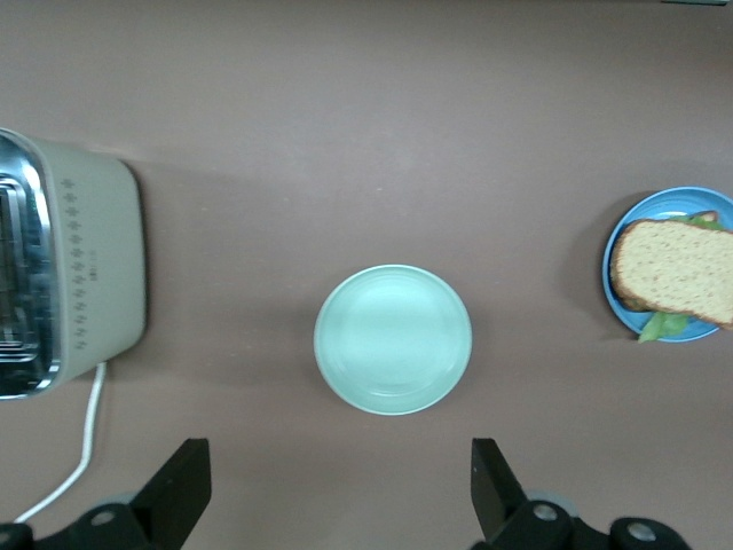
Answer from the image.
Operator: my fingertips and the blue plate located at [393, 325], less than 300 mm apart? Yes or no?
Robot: no
